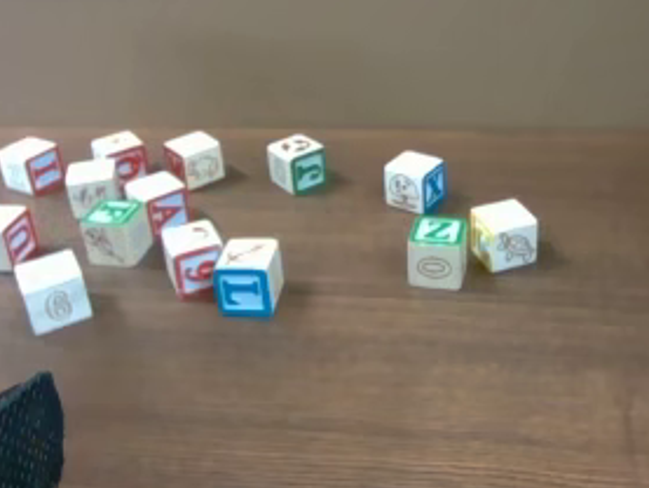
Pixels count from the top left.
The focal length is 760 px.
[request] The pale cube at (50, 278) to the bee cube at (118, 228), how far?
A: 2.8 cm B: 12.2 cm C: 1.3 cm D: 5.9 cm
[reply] D
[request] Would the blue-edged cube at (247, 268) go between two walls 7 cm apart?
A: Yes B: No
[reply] A
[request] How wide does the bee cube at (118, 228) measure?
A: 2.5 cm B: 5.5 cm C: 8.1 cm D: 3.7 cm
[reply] D
